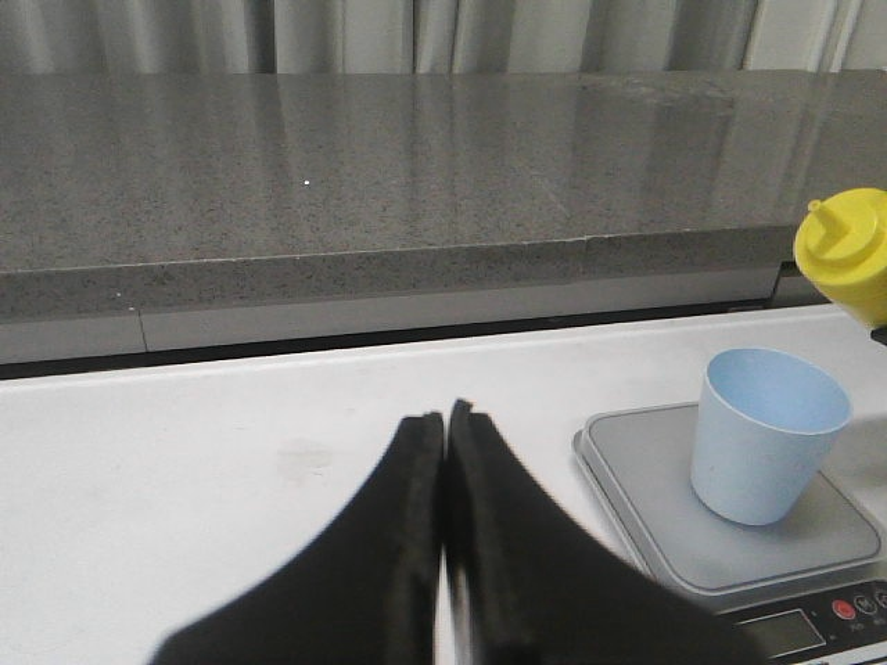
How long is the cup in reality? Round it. Around 10 cm
